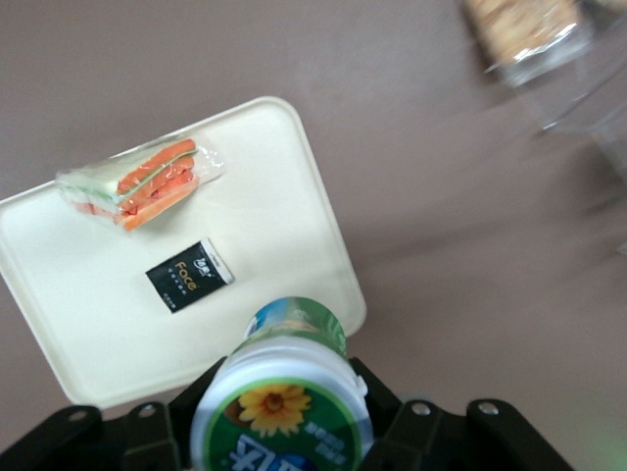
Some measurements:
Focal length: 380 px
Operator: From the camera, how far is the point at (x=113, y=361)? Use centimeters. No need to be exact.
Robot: approximately 45 cm
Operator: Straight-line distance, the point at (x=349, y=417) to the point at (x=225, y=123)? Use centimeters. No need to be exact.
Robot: approximately 34 cm
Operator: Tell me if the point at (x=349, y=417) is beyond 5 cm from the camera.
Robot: yes
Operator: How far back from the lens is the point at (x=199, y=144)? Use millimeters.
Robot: approximately 392 mm
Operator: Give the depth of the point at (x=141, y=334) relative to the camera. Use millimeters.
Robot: approximately 441 mm
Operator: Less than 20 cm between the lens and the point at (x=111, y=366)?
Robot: no
